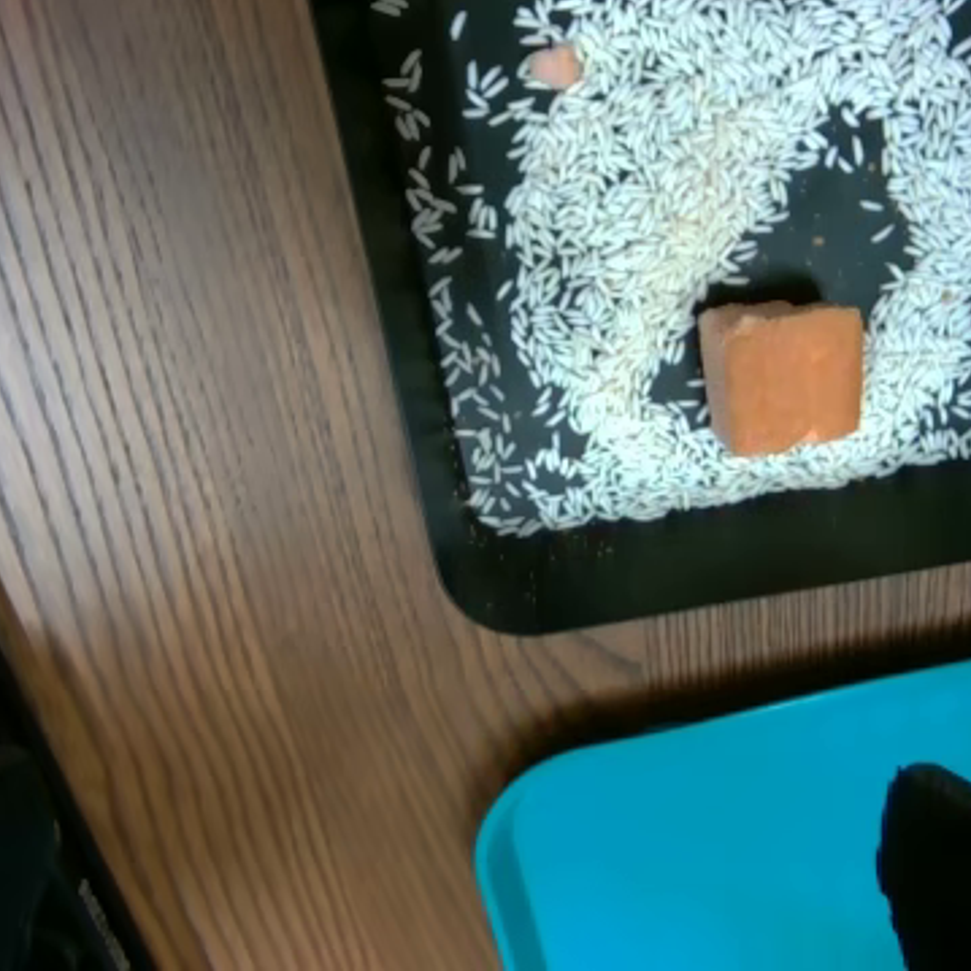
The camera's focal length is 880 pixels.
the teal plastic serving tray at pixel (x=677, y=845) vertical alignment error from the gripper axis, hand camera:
18.8 centimeters down
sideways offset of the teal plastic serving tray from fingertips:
7.7 centimeters to the right
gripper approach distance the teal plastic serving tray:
16.1 centimeters
